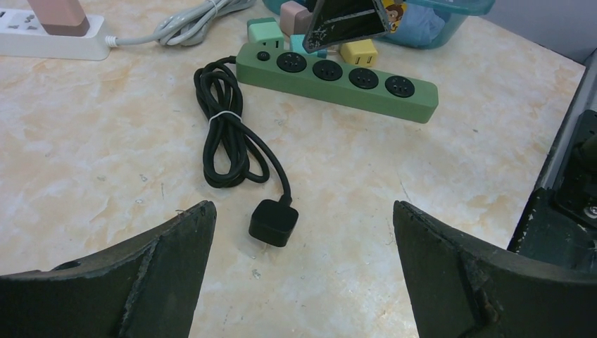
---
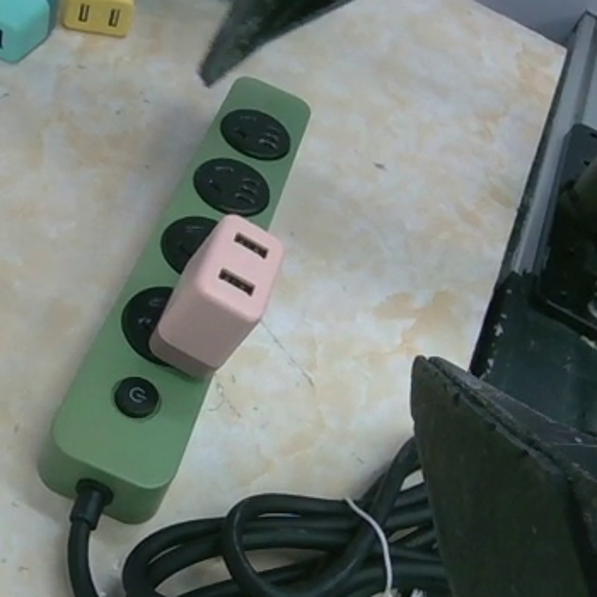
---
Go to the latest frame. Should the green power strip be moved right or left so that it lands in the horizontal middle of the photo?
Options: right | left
right
